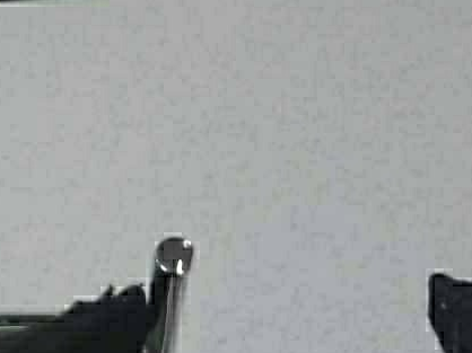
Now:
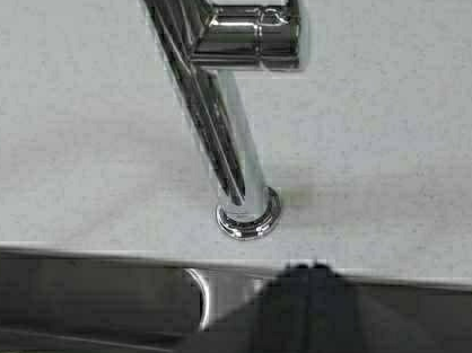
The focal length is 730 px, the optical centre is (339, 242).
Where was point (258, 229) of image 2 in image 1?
out of view
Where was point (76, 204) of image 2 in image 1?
out of view
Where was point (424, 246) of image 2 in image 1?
out of view
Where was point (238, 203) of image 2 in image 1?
out of view
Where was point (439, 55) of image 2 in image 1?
[331, 228]
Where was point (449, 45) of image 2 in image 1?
[344, 209]
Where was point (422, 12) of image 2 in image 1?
[302, 160]
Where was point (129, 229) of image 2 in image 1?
out of view
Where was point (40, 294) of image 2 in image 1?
out of view
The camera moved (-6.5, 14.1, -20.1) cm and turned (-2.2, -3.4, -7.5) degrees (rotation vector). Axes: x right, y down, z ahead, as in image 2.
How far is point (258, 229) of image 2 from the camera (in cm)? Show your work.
Match in image 1: out of view, so can't triangulate
Depth ≈ 56.0 cm
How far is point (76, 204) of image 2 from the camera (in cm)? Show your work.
Match in image 1: out of view, so can't triangulate
Depth ≈ 59.5 cm
